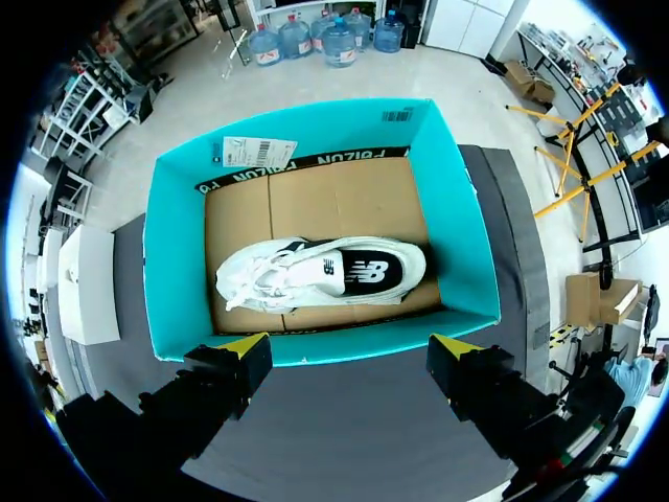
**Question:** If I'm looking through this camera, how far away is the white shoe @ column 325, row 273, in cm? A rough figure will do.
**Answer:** 24 centimetres.

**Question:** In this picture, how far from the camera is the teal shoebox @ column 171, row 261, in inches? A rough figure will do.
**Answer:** 10 inches.

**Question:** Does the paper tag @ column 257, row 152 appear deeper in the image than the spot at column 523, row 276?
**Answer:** No.

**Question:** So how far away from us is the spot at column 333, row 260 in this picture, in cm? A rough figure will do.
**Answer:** 25 centimetres.

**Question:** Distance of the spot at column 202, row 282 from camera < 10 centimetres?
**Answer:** No.

